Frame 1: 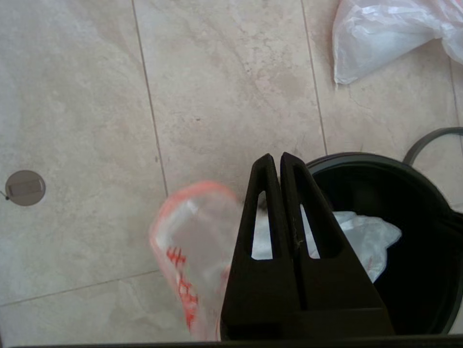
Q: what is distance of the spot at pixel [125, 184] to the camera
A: 567 mm
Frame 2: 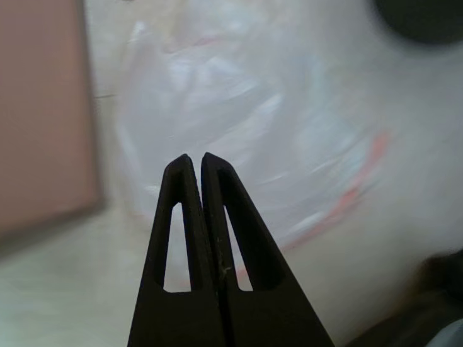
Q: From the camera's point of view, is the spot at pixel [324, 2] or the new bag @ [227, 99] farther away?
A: The spot at pixel [324, 2]
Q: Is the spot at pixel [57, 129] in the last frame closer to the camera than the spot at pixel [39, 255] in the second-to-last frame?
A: Yes
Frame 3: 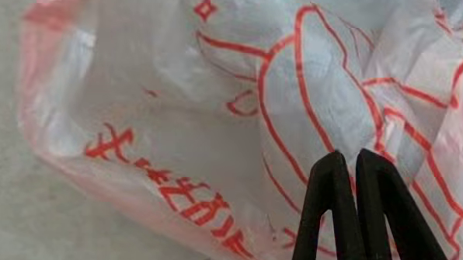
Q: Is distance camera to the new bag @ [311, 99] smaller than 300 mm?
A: Yes
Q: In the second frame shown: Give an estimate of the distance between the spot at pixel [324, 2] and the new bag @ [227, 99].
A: 303 mm
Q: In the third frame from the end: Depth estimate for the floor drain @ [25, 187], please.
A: 553 mm
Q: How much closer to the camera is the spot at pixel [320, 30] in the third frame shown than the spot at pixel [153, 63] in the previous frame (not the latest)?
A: 337 mm
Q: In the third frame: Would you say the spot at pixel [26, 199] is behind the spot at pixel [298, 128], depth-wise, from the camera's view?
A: Yes
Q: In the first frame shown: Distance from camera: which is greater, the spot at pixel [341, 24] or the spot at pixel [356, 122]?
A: The spot at pixel [356, 122]
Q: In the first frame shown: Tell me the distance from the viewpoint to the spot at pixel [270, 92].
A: 588 mm
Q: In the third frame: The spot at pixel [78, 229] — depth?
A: 434 mm
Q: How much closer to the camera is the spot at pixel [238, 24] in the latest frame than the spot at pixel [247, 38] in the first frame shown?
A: 418 mm
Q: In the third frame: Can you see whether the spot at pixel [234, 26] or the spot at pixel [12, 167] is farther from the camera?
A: The spot at pixel [12, 167]
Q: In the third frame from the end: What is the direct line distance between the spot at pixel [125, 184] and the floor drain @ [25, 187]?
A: 163 mm
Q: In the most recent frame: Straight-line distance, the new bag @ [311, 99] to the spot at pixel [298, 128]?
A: 10 mm
